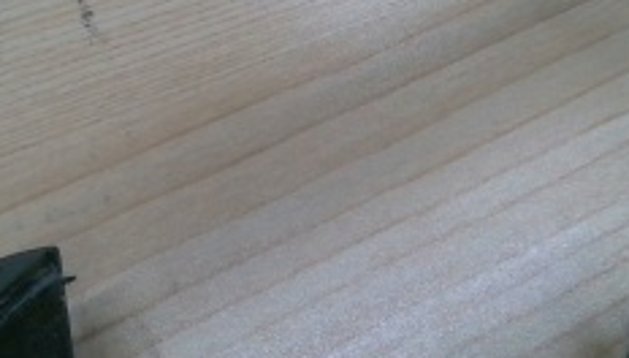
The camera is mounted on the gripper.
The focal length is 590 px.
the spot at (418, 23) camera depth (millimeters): 138
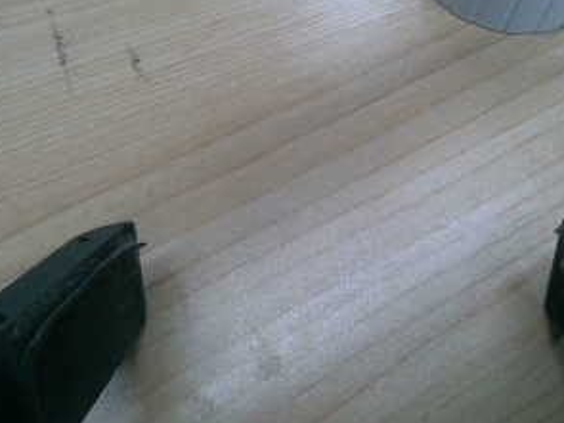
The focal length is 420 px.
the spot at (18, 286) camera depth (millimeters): 64
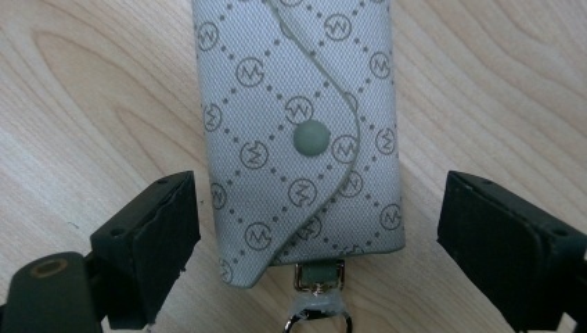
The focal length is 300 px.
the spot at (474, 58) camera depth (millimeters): 113
